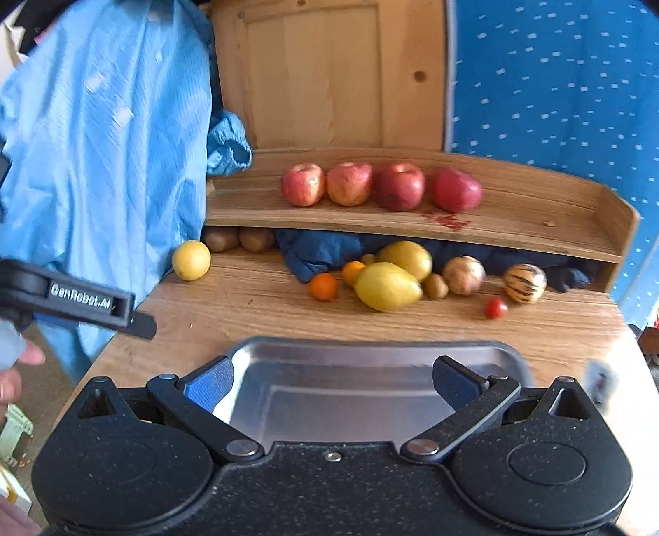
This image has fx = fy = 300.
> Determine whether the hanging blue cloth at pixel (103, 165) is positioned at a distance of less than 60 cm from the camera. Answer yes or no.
yes
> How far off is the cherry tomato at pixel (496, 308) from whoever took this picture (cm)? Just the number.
32.2
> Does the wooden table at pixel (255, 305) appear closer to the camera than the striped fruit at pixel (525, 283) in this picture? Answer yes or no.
no
